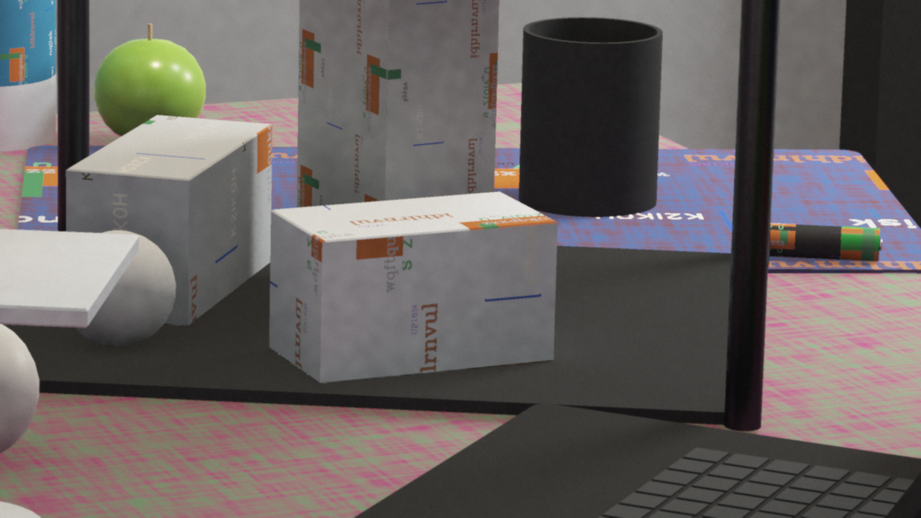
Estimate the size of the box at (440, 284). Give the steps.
Physical span ≈ 14.0 cm
Endpoints: (269, 298), (556, 276)
Apparent span = √((556 − 269)² + (298 − 276)²) = 288 px
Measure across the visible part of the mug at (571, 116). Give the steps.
Physical span ≈ 7.9 cm
Endpoints: (521, 115), (659, 119)
Apparent span = √((659 − 521)² + (119 − 115)²) = 138 px
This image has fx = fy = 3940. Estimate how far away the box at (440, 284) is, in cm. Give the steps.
Distance = focal length × physical span ÷ apparent span = 3940 × 14.0 ÷ 288 = 191.5 cm
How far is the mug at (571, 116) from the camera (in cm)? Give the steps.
Distance = focal length × physical span ÷ apparent span = 3940 × 7.9 ÷ 138 = 225.6 cm
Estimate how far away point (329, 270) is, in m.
1.861
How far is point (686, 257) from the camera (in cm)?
213.0
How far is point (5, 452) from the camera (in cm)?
178.5
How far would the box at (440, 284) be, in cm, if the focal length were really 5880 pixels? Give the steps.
Distance = focal length × physical span ÷ apparent span = 5880 × 14.0 ÷ 288 = 285.8 cm
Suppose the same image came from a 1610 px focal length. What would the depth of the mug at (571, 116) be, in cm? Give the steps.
Distance = focal length × physical span ÷ apparent span = 1610 × 7.9 ÷ 138 = 92.2 cm
